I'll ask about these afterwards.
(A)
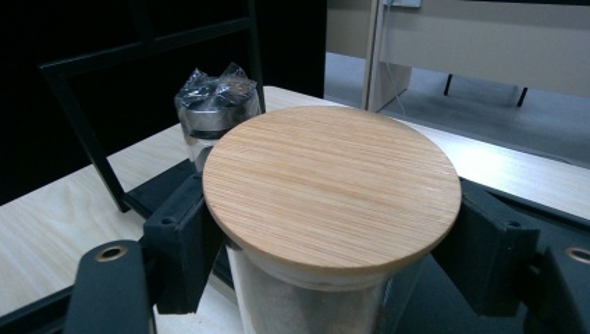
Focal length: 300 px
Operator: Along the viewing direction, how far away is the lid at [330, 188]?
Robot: 6.5 cm
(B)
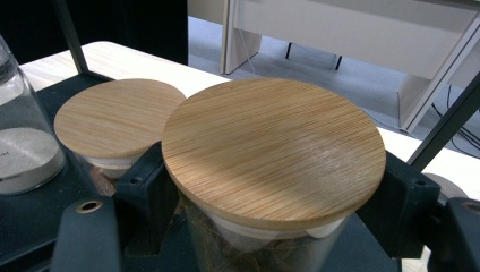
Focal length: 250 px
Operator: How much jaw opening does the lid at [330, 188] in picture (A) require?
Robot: 5.2 cm
